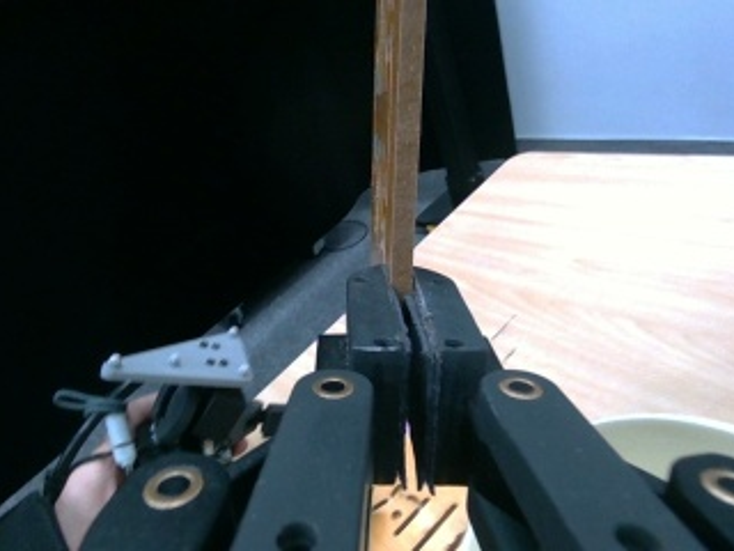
what is distance of the cream bowl @ (670, 441) to the camera
[a] 17.4 cm
[b] 34.2 cm
[c] 8.8 cm
[d] 67.5 cm
-> [a] 17.4 cm
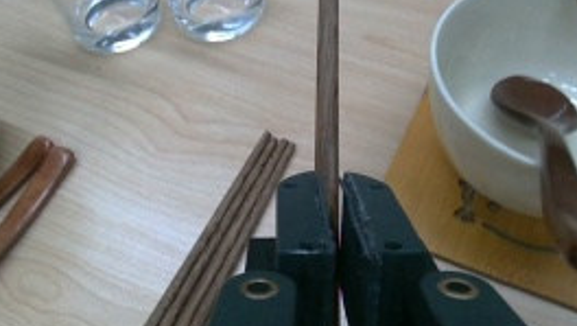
what is distance of the brown wooden spoon @ (558, 158) to the camera
[a] 15.7 cm
[b] 8.9 cm
[c] 27.5 cm
-> [a] 15.7 cm
